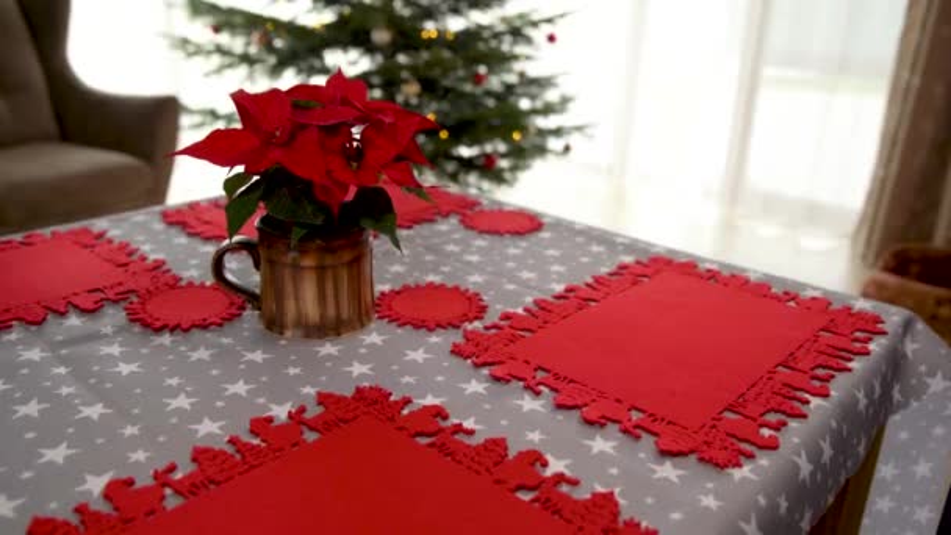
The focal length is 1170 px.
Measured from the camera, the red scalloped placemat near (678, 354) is 41.7 inches away.
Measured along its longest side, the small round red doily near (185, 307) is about 4.4 inches.
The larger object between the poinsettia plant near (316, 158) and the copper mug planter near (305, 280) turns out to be the poinsettia plant.
